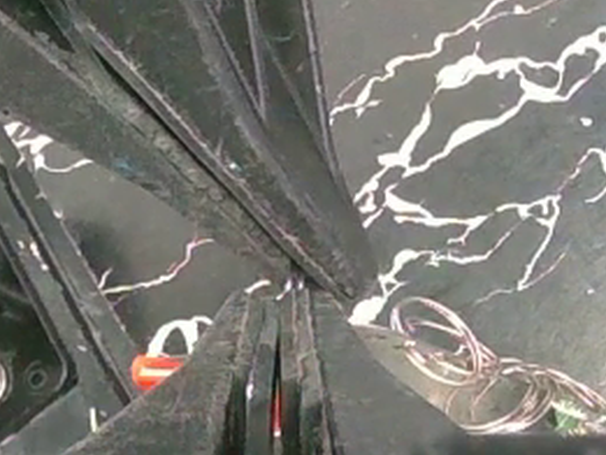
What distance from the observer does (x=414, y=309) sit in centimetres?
36.6

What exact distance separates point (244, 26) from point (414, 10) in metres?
0.27

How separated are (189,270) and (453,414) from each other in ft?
0.42

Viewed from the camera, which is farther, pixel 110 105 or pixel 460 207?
pixel 460 207

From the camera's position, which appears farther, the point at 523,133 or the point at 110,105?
the point at 523,133

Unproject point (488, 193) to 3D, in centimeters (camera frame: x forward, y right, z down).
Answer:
(37.2, 7.6, -1.4)

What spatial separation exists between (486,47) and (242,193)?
0.27 metres

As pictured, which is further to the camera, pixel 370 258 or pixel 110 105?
pixel 370 258

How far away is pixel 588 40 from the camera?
38.0 cm

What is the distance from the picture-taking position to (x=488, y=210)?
0.37 metres

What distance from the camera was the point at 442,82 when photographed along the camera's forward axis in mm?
393

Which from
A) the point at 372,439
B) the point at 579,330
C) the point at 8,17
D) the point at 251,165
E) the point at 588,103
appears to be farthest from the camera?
the point at 588,103

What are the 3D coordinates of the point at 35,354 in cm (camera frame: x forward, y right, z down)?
(40.4, -11.7, 5.5)

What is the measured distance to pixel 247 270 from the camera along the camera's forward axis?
39.2 cm

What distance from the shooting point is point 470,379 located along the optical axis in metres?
0.35

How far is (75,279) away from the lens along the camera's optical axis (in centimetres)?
41.4

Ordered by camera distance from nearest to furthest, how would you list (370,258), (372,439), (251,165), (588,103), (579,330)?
(372,439) < (251,165) < (370,258) < (579,330) < (588,103)

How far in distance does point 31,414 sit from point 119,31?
30.1cm

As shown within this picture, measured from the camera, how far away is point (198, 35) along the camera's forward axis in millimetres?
135

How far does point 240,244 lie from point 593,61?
26.4 cm

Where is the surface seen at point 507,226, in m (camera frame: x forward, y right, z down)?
(0.366, 0.082, -0.001)

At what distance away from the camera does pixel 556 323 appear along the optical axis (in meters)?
0.35

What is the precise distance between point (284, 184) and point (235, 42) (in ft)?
0.09
